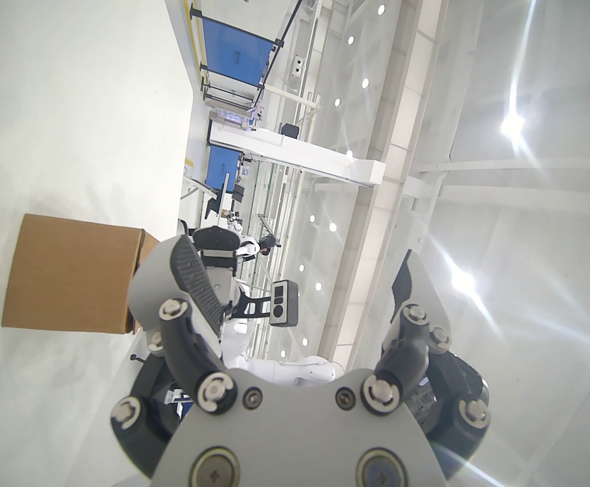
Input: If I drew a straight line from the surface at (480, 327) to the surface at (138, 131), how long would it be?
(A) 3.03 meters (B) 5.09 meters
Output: (B) 5.09 meters
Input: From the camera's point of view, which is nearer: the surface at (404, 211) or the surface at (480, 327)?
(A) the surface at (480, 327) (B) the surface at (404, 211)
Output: (A) the surface at (480, 327)
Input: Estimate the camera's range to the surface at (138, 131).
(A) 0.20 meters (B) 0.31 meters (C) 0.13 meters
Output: (B) 0.31 meters
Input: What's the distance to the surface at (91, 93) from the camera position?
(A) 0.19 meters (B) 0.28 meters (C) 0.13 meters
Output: (A) 0.19 meters
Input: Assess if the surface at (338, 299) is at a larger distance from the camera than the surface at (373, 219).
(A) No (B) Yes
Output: (B) Yes
